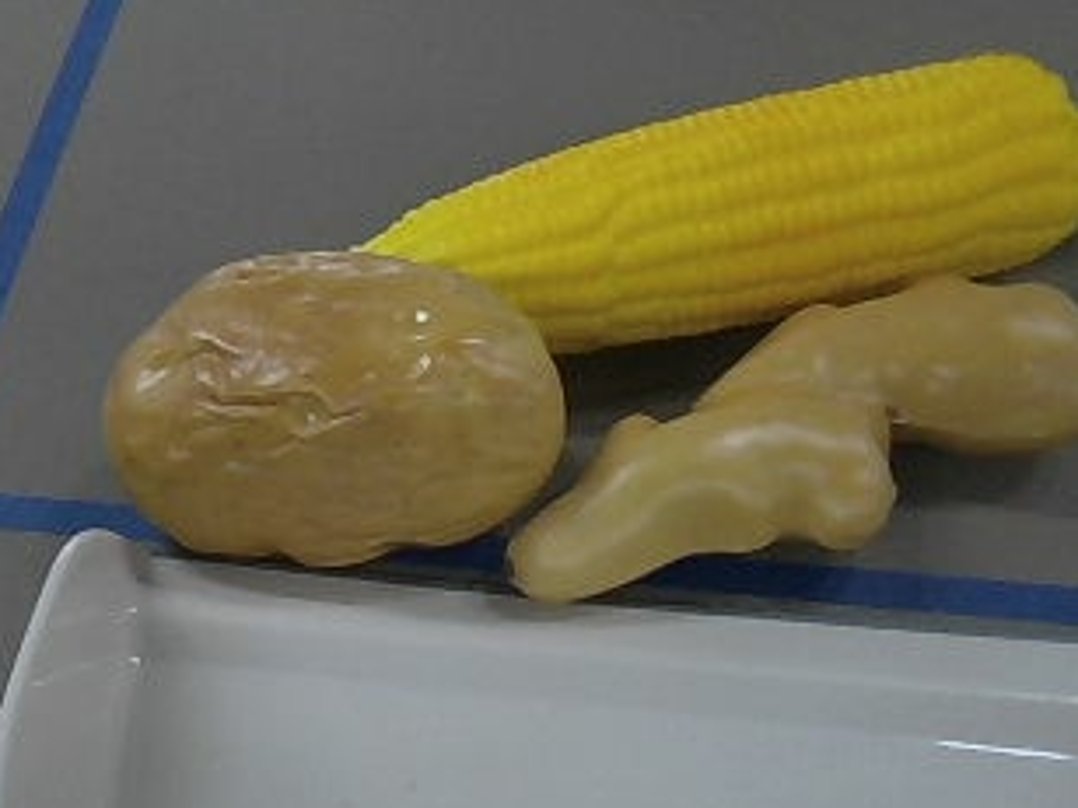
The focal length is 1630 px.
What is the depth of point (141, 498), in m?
0.33
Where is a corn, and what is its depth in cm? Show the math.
Location: (712, 218)
Edges: (756, 98), (800, 307)
Size in the image = √((800 − 756)² + (307 − 98)²) = 214 px
True size ≈ 4.6 cm
Distance from the camera = focal length × true size / size in the image = 1630 × 4.6 / 214 = 35.0 cm
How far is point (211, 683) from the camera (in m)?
0.32
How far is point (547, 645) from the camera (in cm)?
32.1
